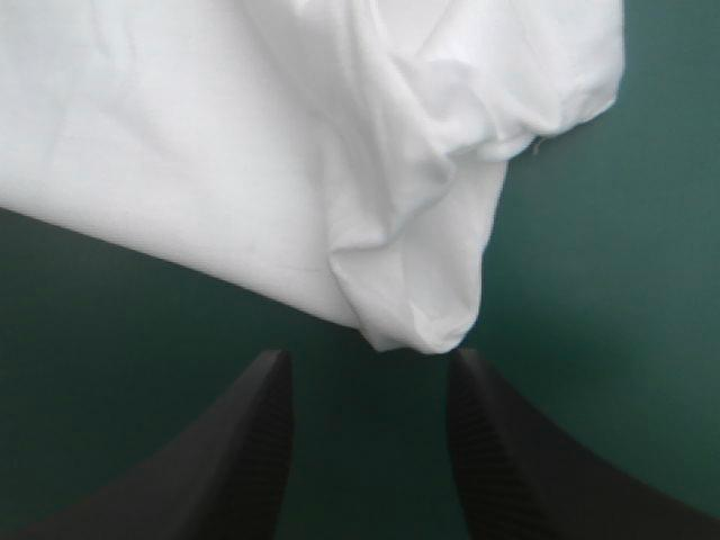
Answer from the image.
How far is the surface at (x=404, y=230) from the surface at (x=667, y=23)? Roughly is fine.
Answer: Roughly 0.08 metres in a straight line.
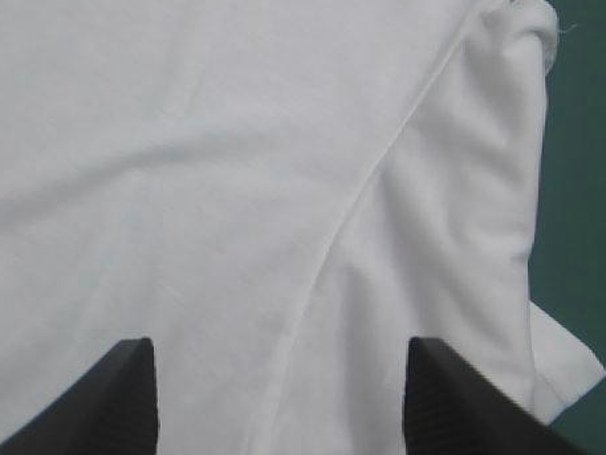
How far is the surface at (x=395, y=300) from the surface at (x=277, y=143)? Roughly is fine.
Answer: Roughly 0.08 metres in a straight line.
